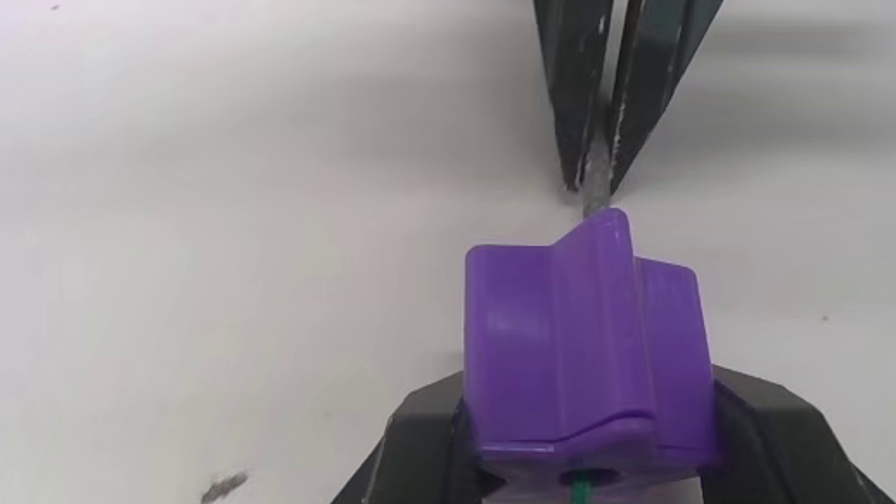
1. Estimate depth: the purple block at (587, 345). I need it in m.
0.081
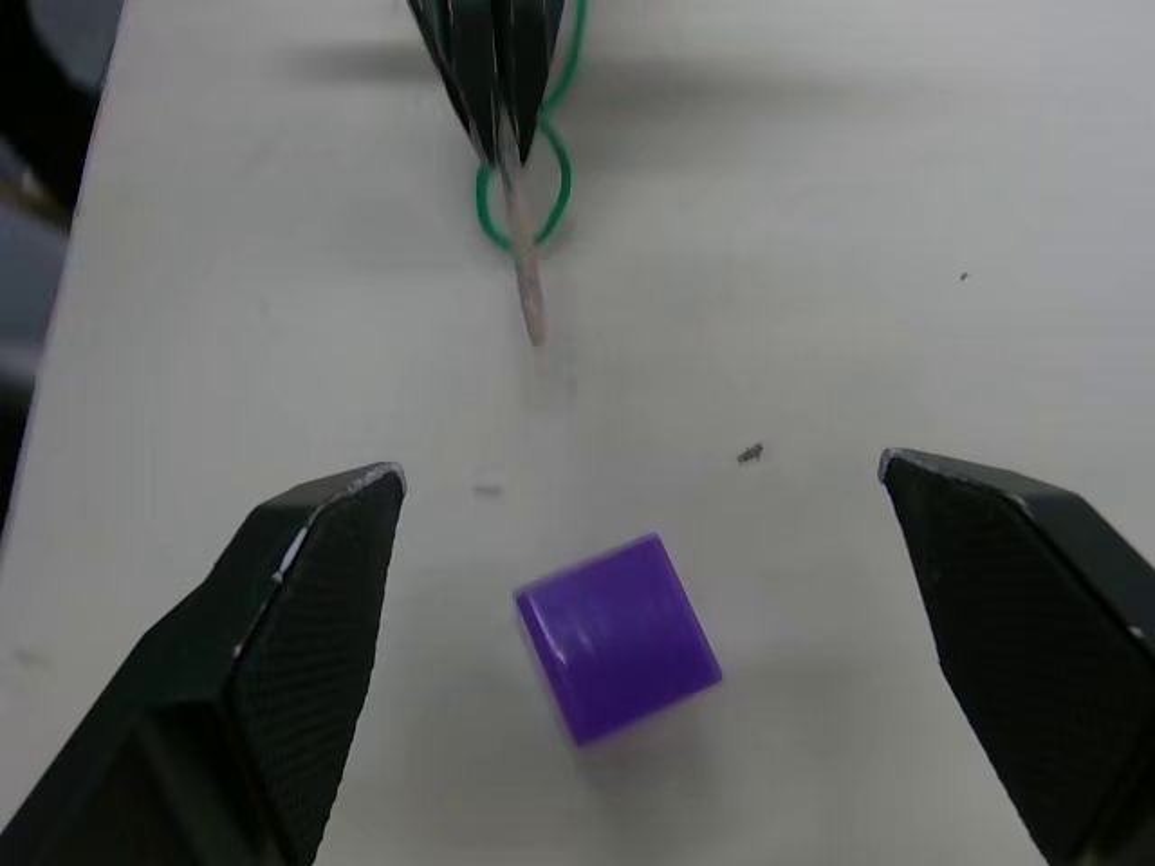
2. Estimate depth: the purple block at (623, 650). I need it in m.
0.110
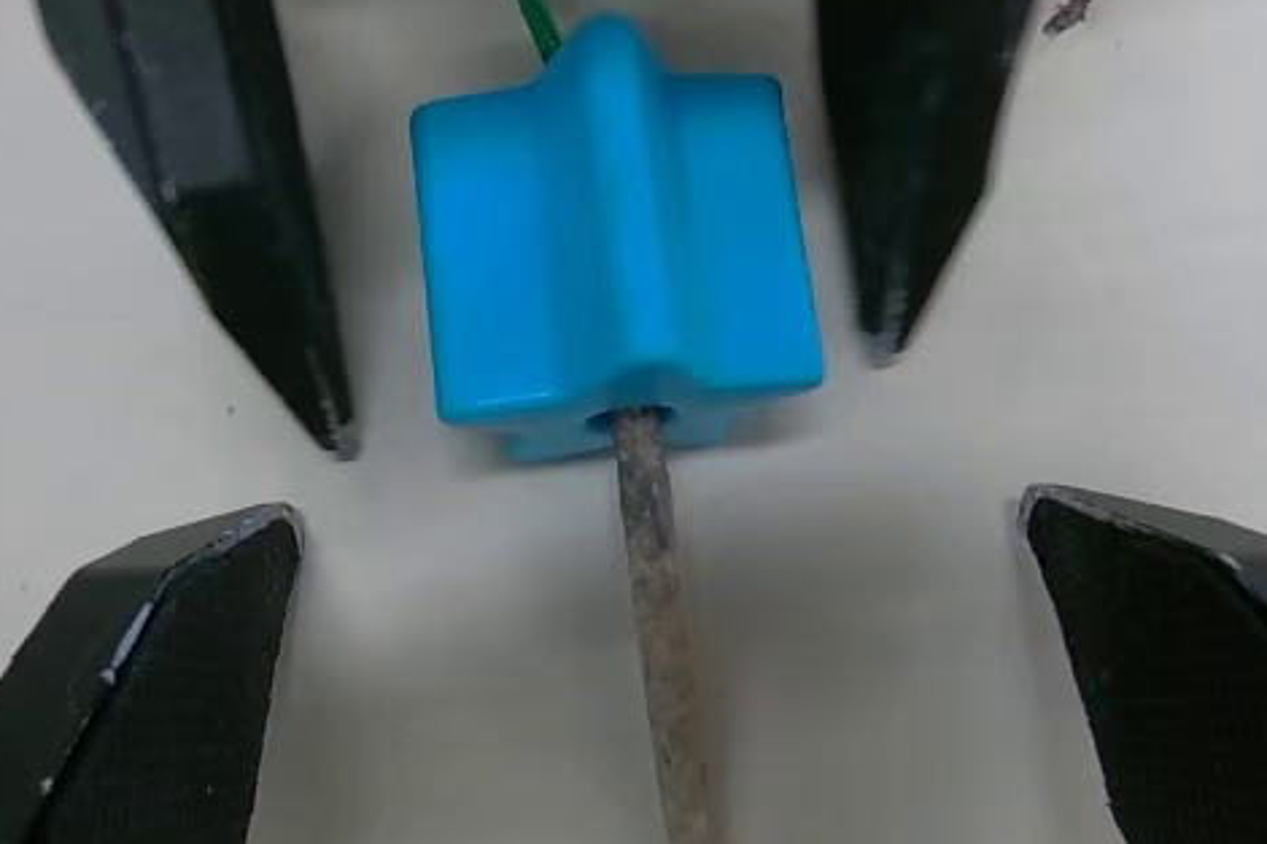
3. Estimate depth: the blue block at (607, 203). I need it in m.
0.084
